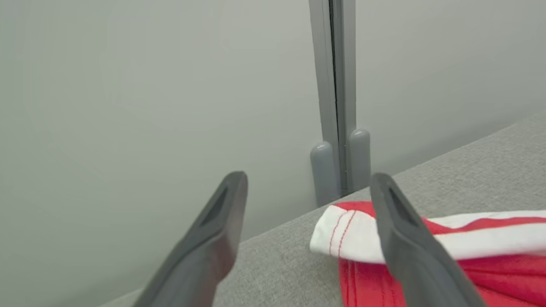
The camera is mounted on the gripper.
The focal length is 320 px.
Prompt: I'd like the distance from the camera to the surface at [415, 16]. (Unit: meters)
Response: approx. 0.455 meters

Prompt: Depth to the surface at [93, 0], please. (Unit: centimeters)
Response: approx. 34.3 centimeters

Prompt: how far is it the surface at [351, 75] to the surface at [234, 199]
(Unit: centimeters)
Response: approx. 42.6 centimeters

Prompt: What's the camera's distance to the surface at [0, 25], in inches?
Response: approx. 13.0 inches

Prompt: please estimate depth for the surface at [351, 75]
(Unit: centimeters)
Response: approx. 47.9 centimeters

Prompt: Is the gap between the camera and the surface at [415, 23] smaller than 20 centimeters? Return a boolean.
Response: false

